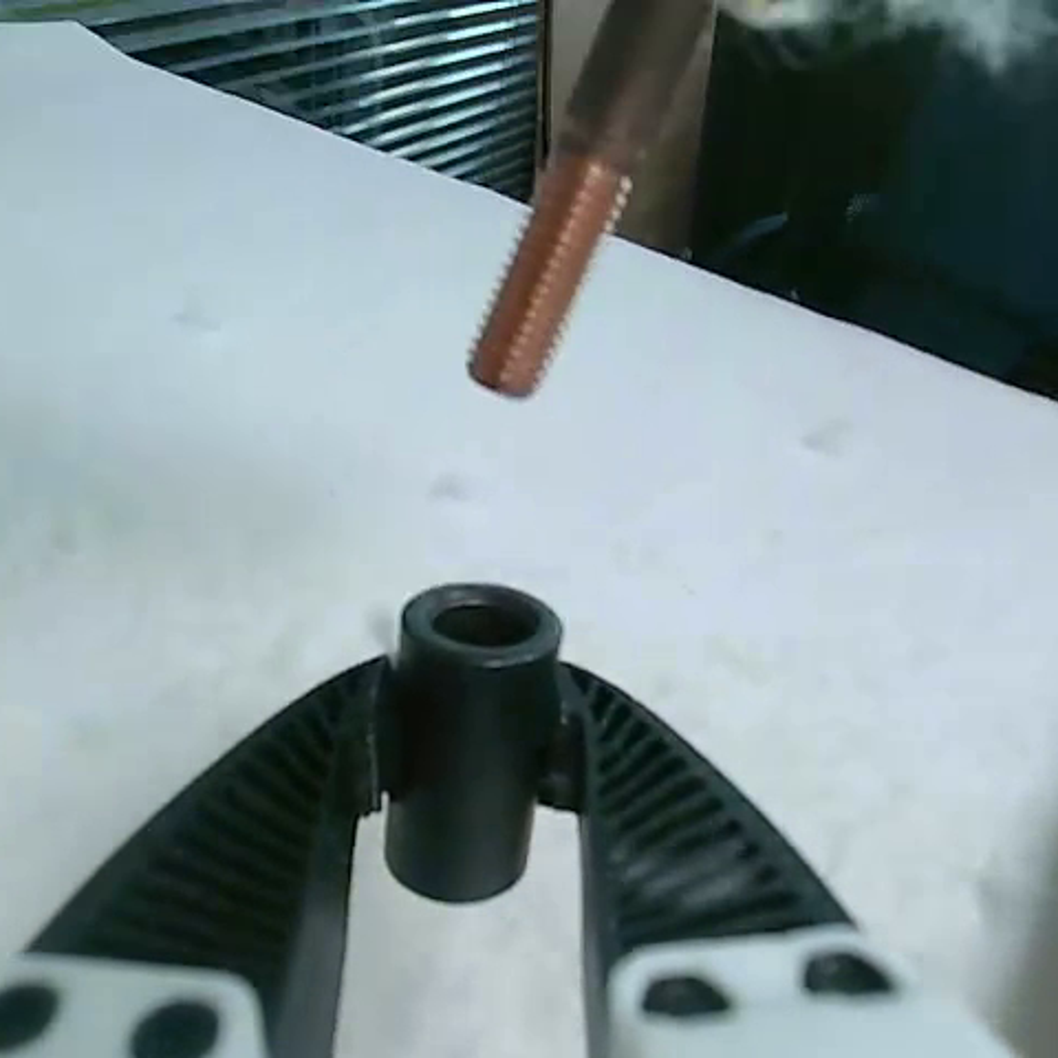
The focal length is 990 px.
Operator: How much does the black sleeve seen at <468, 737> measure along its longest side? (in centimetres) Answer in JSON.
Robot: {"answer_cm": 4.2}
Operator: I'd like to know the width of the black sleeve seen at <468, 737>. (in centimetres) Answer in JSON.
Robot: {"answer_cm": 2.3}
